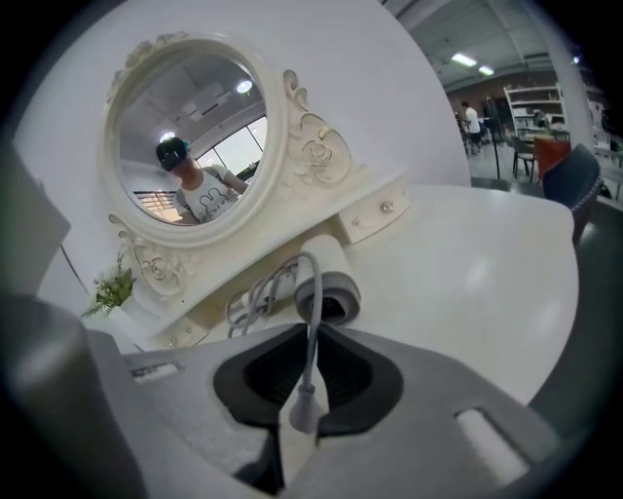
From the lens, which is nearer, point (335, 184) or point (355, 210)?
point (355, 210)

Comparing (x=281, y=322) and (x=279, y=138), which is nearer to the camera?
(x=281, y=322)

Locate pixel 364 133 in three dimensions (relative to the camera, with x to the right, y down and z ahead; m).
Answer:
(0.137, -0.305, 0.315)

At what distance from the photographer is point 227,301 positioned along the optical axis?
0.342 metres

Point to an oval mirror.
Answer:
(186,137)

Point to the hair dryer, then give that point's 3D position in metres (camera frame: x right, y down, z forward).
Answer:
[329, 283], at (0.016, 0.031, 0.133)

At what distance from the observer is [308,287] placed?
138 mm

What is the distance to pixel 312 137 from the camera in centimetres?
29.4

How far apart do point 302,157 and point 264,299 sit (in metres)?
0.308

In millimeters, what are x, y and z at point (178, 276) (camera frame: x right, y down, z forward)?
(-365, 74, 316)

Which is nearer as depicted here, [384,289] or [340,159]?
[384,289]

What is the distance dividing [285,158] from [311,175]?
73mm

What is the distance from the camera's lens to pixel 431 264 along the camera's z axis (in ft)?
0.515

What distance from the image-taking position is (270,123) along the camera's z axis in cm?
25.9

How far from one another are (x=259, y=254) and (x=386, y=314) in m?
0.210

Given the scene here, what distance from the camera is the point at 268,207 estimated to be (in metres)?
0.328

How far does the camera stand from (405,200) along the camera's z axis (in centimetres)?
26.5

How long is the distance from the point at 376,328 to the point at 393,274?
7.8 cm

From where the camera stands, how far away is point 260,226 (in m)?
0.337
